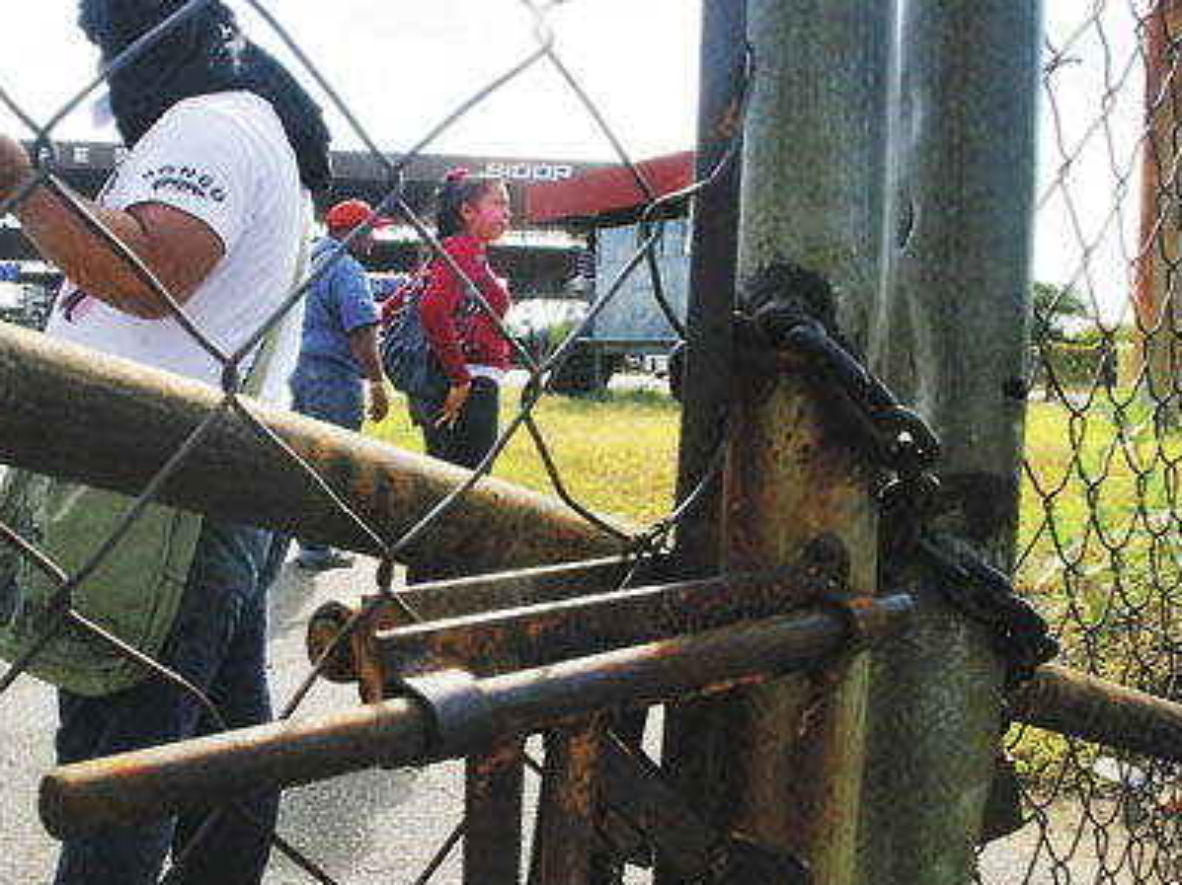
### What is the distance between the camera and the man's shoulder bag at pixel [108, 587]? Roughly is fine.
Relative to the camera, the man's shoulder bag at pixel [108, 587] sits at a depth of 178 centimetres.

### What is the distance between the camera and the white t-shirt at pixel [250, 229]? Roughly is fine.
Relative to the camera, the white t-shirt at pixel [250, 229] sits at a depth of 187 centimetres.

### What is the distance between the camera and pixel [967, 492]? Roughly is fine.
Relative to the camera, pixel [967, 492] sits at a depth of 123 centimetres.

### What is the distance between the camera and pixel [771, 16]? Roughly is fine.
Relative to the camera, pixel [771, 16] sits at a depth of 110 centimetres.

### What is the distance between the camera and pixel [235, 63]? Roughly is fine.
Relative to the camera, pixel [235, 63] sits at a depth of 194 centimetres.

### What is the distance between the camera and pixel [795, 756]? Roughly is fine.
Relative to the camera, pixel [795, 756] sits at a depth of 111 centimetres.

